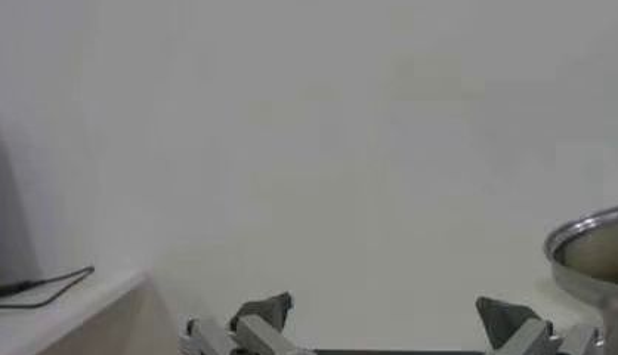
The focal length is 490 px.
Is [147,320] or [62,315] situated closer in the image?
[62,315]

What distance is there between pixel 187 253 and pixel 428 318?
354 mm

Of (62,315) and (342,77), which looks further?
(342,77)

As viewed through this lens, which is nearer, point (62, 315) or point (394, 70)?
point (62, 315)

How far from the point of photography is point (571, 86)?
1.991 ft

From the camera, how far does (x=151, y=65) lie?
2.284ft

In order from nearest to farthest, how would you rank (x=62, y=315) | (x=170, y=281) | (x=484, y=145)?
1. (x=62, y=315)
2. (x=484, y=145)
3. (x=170, y=281)

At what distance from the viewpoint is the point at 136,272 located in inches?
27.68

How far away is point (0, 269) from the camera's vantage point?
751 millimetres

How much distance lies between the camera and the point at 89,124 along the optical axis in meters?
0.718

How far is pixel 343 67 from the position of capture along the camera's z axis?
654 millimetres

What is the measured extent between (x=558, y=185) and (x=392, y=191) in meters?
0.225

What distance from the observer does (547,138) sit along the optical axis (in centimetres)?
61.9

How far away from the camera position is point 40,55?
2.364 ft

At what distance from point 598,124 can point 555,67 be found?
9.7 cm

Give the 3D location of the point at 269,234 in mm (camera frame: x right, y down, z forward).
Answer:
(-53, 80, 693)

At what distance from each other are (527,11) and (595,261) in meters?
0.347

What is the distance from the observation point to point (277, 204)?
68.7 centimetres

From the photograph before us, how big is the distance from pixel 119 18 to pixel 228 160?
242 mm

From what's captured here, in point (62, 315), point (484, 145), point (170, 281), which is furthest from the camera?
point (170, 281)

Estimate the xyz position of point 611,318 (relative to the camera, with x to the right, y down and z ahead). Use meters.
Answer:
(0.188, 0.088, 0.279)

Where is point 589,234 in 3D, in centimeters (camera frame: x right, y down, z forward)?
(26.3, 5.3, 42.6)

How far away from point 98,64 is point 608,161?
70.8 cm
